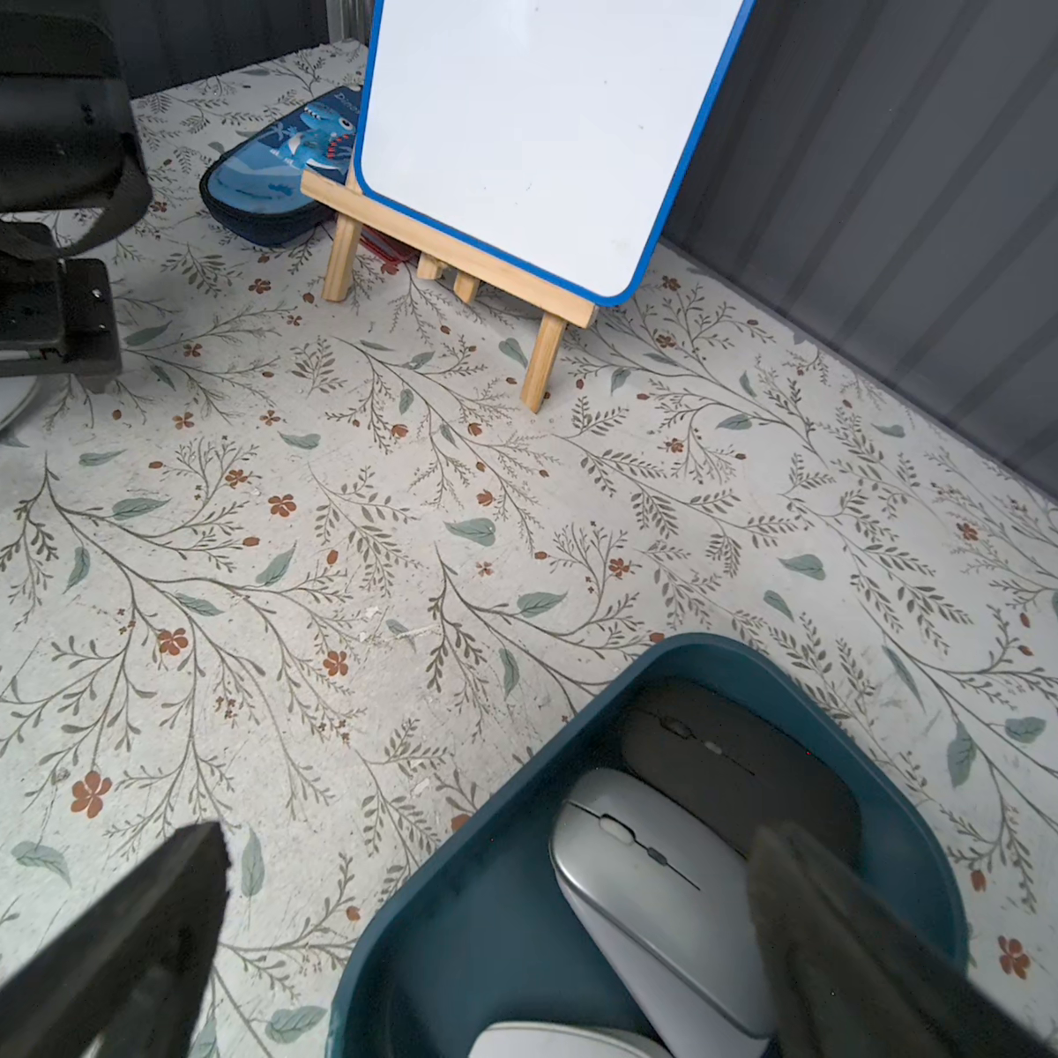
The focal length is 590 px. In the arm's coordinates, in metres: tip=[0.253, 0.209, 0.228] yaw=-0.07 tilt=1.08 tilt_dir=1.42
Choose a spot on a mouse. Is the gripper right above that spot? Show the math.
Mouse: pixel (701, 747)
Spot straight below the gripper: (433, 926)
Offset right in the image ≈ 0.121 m
Offset up in the image ≈ 0.067 m
Image right, in the arm's axes = (cos(yaw), sin(yaw)) = (cos(-0.07), sin(-0.07)) = (0.998, -0.070)
Image up, in the arm's axes = (-sin(yaw), cos(yaw)) = (0.070, 0.998)
Move = offset right * image right + offset up * image up = 0.121 * (0.998, -0.070) + 0.067 * (0.070, 0.998) = (0.125, 0.058) m
Target = tip + move = (0.253, 0.209) + (0.125, 0.058) = (0.378, 0.267) m
Distance to move = sqrt(0.125^2 + 0.058^2) = 0.138 m
Lined up (within 0.02 m)? 0.138 >= 0.02, so no
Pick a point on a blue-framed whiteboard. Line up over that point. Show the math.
Blue-framed whiteboard: pixel (536, 108)
Spot straight below the gripper: (433, 926)
Offset right in the image ≈ 0.027 m
Offset up in the image ≈ 0.371 m
Image right, in the arm's axes = (cos(yaw), sin(yaw)) = (cos(-0.07), sin(-0.07)) = (0.998, -0.070)
Image up, in the arm's axes = (-sin(yaw), cos(yaw)) = (0.070, 0.998)
Move = offset right * image right + offset up * image up = 0.027 * (0.998, -0.070) + 0.371 * (0.070, 0.998) = (0.053, 0.368) m
Target = tip + move = (0.253, 0.209) + (0.053, 0.368) = (0.306, 0.577) m
Distance to move = sqrt(0.053^2 + 0.368^2) = 0.372 m
Lined up before the move (within 0.02 m)? 0.372 >= 0.02, so no
